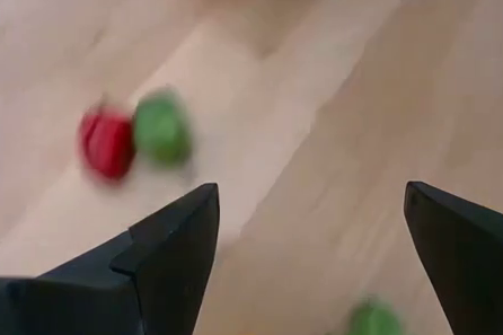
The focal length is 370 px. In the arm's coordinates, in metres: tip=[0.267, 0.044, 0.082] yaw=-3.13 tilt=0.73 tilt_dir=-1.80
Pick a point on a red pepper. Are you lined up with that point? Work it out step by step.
Red pepper: at (105, 128)
Where the gripper would land if lowered vertically: (262, 237)
Error right in the image: about -0.079 m
Error up in the image: about 0.047 m
Image right, in the arm's axes = (cos(yaw), sin(yaw)) = (cos(-3.13), sin(-3.13)) = (-1.000, -0.012)
Image up, in the arm's axes = (-sin(yaw), cos(yaw)) = (0.012, -1.000)
Move = error right * image right + error up * image up = -0.079 * (-1.000, -0.012) + 0.047 * (0.012, -1.000) = (0.080, -0.046) m
Goal = tip + move = (0.267, 0.044) + (0.080, -0.046) = (0.347, -0.002) m
Distance to move = sqrt(0.080^2 + (-0.046)^2) = 0.092 m
Lined up (within 0.02 m)? 0.092 >= 0.02, so no
